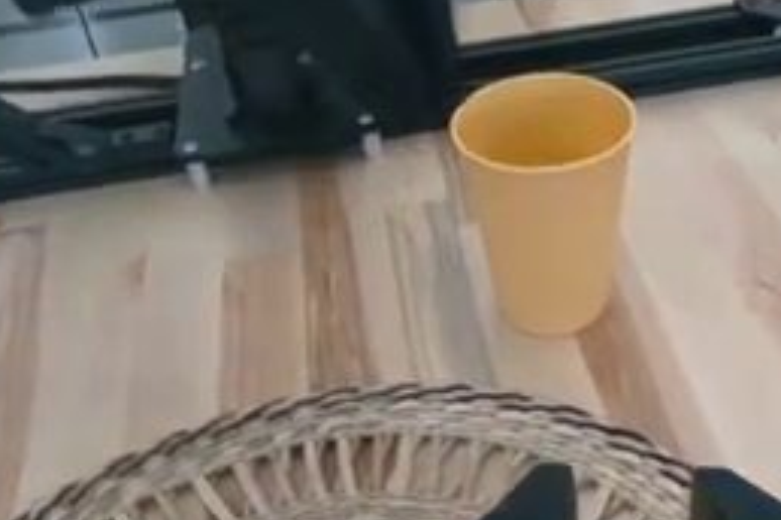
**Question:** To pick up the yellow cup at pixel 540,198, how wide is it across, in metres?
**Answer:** That'd be about 0.067 m.

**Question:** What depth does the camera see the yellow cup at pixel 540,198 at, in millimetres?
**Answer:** The depth is 418 mm.

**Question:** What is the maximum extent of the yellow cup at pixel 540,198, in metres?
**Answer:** My estimate is 0.122 m.

